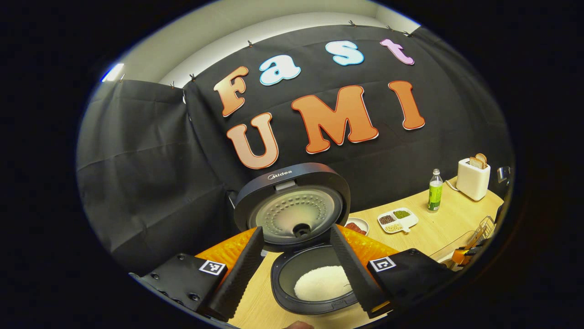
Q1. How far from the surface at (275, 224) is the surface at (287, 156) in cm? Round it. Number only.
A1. 47

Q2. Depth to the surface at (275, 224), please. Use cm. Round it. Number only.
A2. 30

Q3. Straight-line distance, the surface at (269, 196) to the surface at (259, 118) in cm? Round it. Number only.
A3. 63

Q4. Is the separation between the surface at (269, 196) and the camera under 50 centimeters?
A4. yes

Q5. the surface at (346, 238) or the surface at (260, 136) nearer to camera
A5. surface at (346, 238)

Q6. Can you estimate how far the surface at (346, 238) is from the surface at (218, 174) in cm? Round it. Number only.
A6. 96

